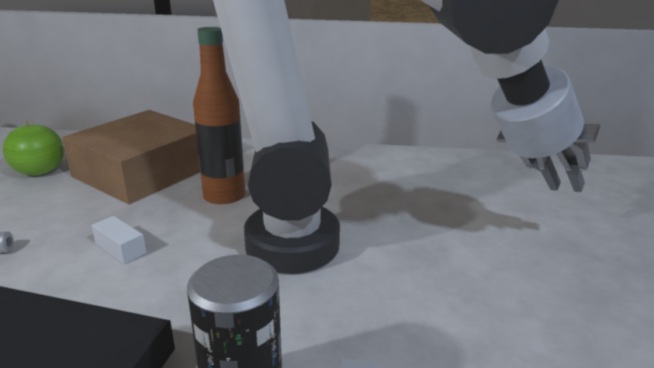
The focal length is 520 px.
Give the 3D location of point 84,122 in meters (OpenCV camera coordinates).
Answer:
(-0.510, -0.130, 1.102)

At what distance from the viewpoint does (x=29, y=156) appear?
753 millimetres

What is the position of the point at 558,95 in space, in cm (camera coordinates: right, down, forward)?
(22.1, -8.5, 49.5)

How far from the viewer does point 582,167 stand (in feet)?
1.820

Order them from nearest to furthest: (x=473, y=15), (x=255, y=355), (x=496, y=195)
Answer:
(x=255, y=355) < (x=473, y=15) < (x=496, y=195)

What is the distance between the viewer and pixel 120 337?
44.5 cm

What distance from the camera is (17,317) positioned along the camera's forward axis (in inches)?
18.30

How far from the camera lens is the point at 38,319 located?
1.520 ft

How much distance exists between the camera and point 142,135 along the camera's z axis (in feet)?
2.520

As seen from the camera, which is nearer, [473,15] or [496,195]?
[473,15]

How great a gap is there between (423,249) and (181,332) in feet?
0.961

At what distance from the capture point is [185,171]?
785mm

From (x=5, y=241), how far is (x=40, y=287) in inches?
3.58

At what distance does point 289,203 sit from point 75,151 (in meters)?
0.386

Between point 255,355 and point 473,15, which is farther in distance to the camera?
point 473,15

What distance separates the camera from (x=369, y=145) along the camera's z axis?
913 mm

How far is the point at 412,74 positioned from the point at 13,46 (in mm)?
789

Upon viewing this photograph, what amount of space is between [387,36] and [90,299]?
68.0 centimetres

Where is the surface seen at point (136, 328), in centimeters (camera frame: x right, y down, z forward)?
(-16.5, 12.5, 45.5)

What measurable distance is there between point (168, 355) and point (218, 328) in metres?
0.140

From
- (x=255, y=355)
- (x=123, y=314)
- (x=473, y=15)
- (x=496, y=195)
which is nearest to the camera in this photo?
(x=255, y=355)

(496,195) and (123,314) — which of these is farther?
(496,195)

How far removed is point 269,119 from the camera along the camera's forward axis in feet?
1.712
